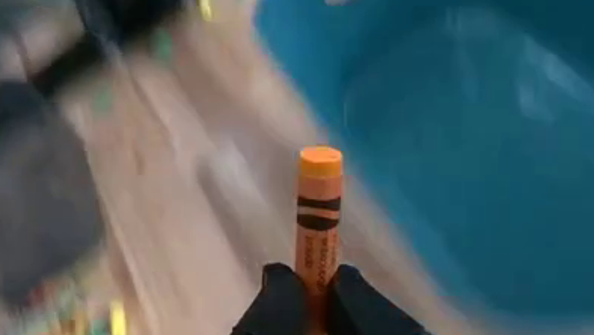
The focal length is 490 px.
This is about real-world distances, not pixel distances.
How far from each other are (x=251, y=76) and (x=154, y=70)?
0.129m

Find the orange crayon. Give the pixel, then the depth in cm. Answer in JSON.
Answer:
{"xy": [315, 222], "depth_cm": 9.1}

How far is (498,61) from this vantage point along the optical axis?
37.2 centimetres

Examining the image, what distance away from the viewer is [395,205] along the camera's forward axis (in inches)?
13.60

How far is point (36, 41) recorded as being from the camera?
0.661m

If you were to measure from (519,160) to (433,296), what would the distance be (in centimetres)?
10.7

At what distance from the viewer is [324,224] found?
0.090 meters

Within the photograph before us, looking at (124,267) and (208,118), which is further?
(208,118)

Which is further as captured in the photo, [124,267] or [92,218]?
[92,218]

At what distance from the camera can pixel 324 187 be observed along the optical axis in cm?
8.9

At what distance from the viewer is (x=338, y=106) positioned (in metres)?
0.399

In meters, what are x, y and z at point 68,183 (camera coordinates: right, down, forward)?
(-0.235, 0.016, 0.491)

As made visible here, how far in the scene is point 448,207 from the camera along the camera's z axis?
0.331 meters

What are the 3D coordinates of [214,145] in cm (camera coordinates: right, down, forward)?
(-7.5, -1.9, 44.2)

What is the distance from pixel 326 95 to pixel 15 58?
50.3 cm

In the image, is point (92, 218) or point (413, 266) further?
point (92, 218)

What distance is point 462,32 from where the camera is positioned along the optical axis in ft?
1.303

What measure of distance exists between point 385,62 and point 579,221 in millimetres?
188
